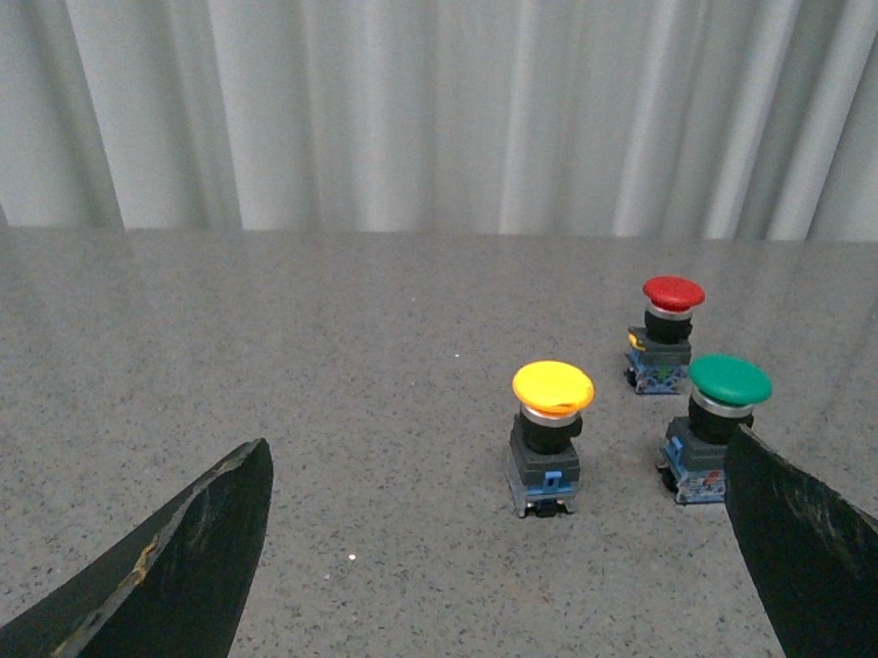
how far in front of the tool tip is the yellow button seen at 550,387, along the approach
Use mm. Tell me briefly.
The yellow button seen at 550,387: 132 mm.
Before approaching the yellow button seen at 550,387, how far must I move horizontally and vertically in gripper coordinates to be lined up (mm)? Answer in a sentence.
Go 43 mm right and 82 mm down.
